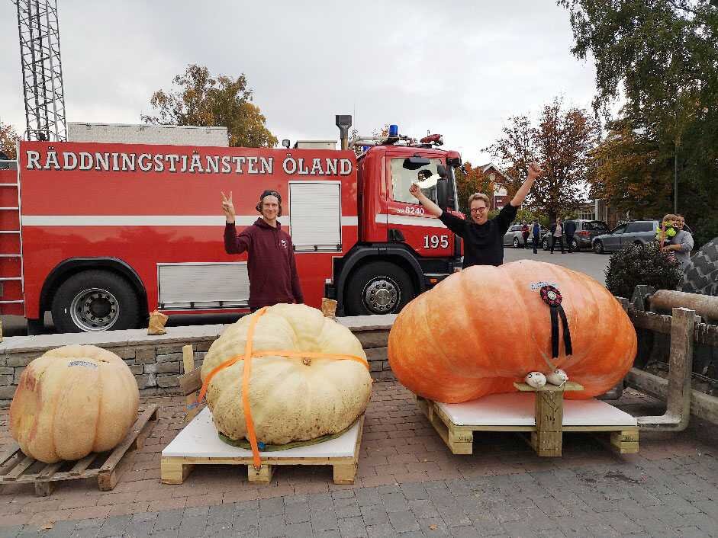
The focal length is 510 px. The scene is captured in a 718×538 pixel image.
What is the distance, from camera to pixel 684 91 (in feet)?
50.0

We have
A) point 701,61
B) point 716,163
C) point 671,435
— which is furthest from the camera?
point 716,163

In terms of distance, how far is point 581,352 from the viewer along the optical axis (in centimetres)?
317

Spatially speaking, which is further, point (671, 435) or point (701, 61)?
point (701, 61)

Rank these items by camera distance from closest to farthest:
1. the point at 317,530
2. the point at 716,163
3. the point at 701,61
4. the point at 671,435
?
the point at 317,530
the point at 671,435
the point at 701,61
the point at 716,163

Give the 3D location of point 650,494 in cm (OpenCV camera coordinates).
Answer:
(168, 130, 292)

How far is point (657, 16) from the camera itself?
50.6 ft

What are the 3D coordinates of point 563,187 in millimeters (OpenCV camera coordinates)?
(13933, -5589, 34500)

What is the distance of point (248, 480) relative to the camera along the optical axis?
10.2 ft

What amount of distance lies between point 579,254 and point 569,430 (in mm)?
23489

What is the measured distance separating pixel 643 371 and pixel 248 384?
10.5ft

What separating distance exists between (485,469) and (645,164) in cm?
2671

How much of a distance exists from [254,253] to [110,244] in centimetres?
316

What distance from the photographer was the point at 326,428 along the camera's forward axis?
3135 millimetres

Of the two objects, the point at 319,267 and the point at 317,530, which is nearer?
the point at 317,530

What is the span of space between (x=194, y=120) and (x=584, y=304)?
2345 cm

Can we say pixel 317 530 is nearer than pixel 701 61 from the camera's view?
Yes

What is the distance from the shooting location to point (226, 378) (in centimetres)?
308

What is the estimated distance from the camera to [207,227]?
6.83 m

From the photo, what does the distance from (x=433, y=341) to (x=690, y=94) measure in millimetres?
16240

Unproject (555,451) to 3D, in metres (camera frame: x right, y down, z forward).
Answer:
(1.24, 1.15, 3.18)

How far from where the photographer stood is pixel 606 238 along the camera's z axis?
80.6 feet

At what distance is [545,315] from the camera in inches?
121
